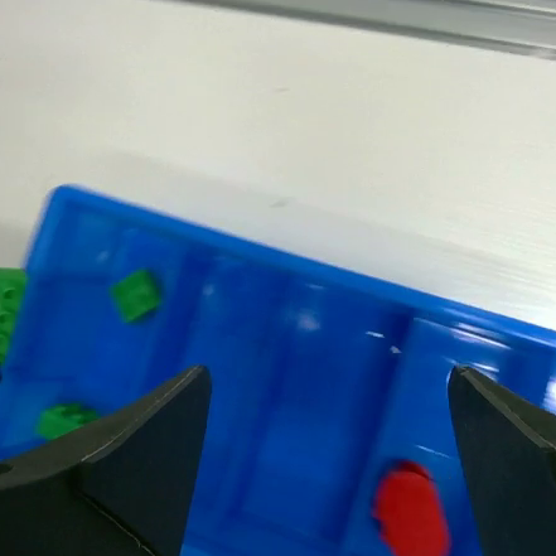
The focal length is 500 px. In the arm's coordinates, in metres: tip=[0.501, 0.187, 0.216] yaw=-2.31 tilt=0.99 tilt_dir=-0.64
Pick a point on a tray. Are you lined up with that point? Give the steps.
Tray: pixel (304, 411)
Spot straight below the gripper: (377, 371)
Error right in the picture: about -0.054 m
Error up in the picture: about -0.029 m
Picture right, in the arm's axes = (cos(yaw), sin(yaw)) = (cos(-2.31), sin(-2.31)) = (-0.674, -0.739)
Picture up, in the arm's axes = (-sin(yaw), cos(yaw)) = (0.739, -0.674)
Move = error right * picture right + error up * picture up = -0.054 * (-0.674, -0.739) + (-0.029) * (0.739, -0.674) = (0.015, 0.059) m
Goal = tip + move = (0.501, 0.187) + (0.015, 0.059) = (0.516, 0.246) m
Length of the move = sqrt(0.015^2 + 0.059^2) = 0.061 m
Lined up (within 0.02 m)? 0.061 >= 0.02, so no
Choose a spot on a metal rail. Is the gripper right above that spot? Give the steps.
Metal rail: pixel (530, 38)
Spot straight below the gripper: (377, 371)
Error right in the picture: about 0.122 m
Error up in the picture: about 0.249 m
Picture right, in the arm's axes = (cos(yaw), sin(yaw)) = (cos(-2.31), sin(-2.31)) = (-0.674, -0.739)
Picture up, in the arm's axes = (-sin(yaw), cos(yaw)) = (0.739, -0.674)
Move = error right * picture right + error up * picture up = 0.122 * (-0.674, -0.739) + 0.249 * (0.739, -0.674) = (0.102, -0.258) m
Goal = tip + move = (0.501, 0.187) + (0.102, -0.258) = (0.603, -0.071) m
Length of the move = sqrt(0.102^2 + (-0.258)^2) = 0.277 m
Lined up (within 0.02 m)? 0.277 >= 0.02, so no
